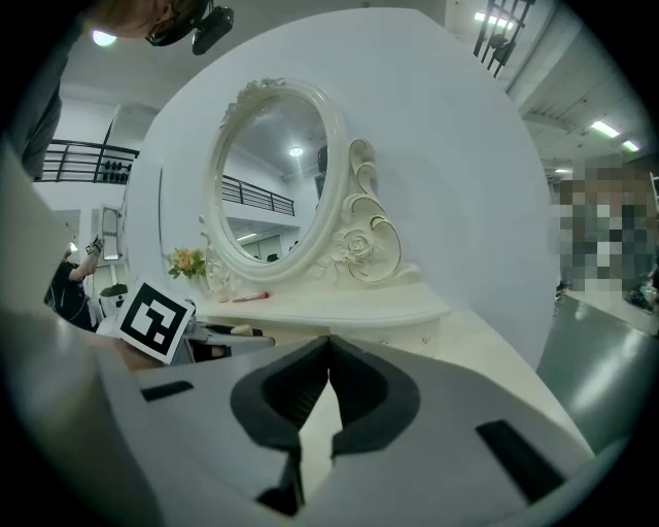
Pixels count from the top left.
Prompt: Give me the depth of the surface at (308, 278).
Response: 0.370m

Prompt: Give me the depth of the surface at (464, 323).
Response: 0.238m

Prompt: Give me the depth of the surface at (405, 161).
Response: 0.296m

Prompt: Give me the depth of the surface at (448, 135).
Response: 0.254m

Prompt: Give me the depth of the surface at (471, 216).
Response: 0.267m

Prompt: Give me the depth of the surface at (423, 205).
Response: 0.297m

